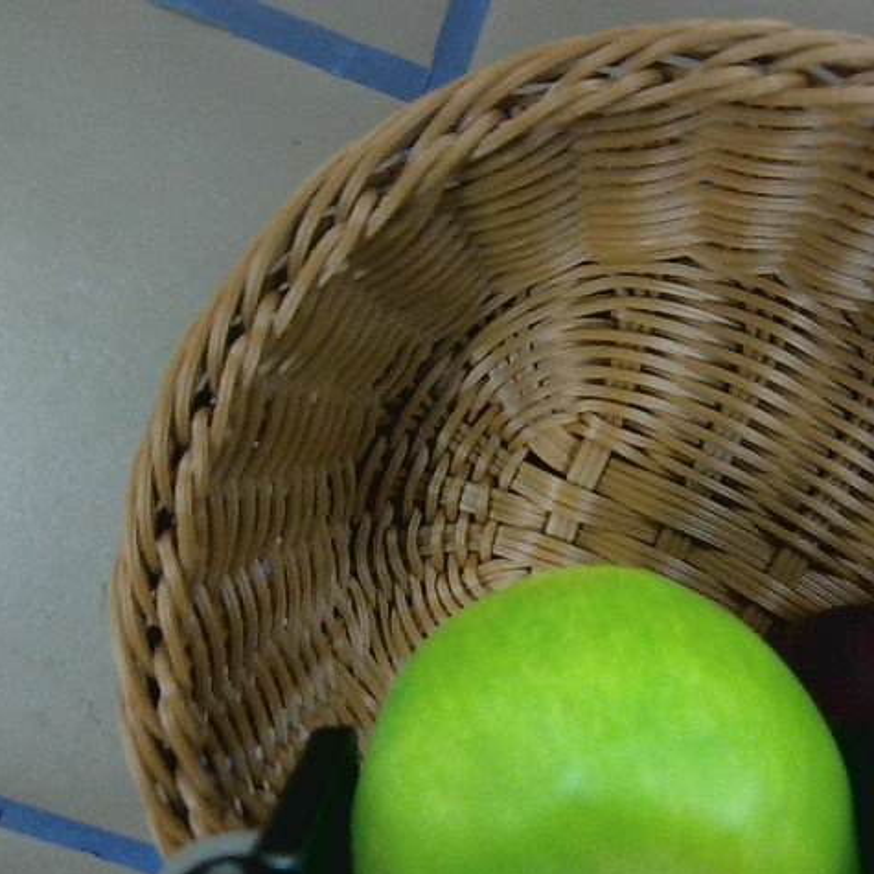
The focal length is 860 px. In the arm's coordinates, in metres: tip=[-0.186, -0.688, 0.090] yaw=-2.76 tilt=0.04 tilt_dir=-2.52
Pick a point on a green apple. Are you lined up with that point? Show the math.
Green apple: at (593, 725)
Spot straight below the gripper: (558, 616)
Offset right in the picture ≈ -0.004 m
Offset up in the picture ≈ 0.021 m (as if seen from straight overhead; perspective puts the point's pixel below the landing spot)
Picture right, in the arm's axes = (cos(yaw), sin(yaw)) = (cos(-2.76), sin(-2.76)) = (-0.928, -0.372)
Picture up, in the arm's axes = (-sin(yaw), cos(yaw)) = (0.372, -0.928)
Move = offset right × picture right + offset up × picture up = -0.004 × (-0.928, -0.372) + 0.021 × (0.372, -0.928) = (0.012, -0.018) m
Target = tip + move = (-0.186, -0.688) + (0.012, -0.018) = (-0.174, -0.706) m
Distance to move = √(0.012² + (-0.018)²) = 0.022 m
Lined up (within 0.02 m)? 0.022 ≥ 0.02, so no
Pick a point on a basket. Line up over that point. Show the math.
Basket: at (729, 308)
Spot straight below the gripper: (558, 616)
Offset right in the picture ≈ 0.046 m
Offset up in the picture ≈ 0.085 m
Picture right, in the arm's axes = (cos(yaw), sin(yaw)) = (cos(-2.76), sin(-2.76)) = (-0.928, -0.372)
Picture up, in the arm's axes = (-sin(yaw), cos(yaw)) = (0.372, -0.928)
Move = offset right × picture right + offset up × picture up = 0.046 × (-0.928, -0.372) + 0.085 × (0.372, -0.928) = (-0.011, -0.096) m
Target = tip + move = (-0.186, -0.688) + (-0.011, -0.096) = (-0.197, -0.784) m
Distance to move = √((-0.011)² + (-0.096)²) = 0.097 m
Lined up before the move (within 0.02 m)? 0.097 ≥ 0.02, so no
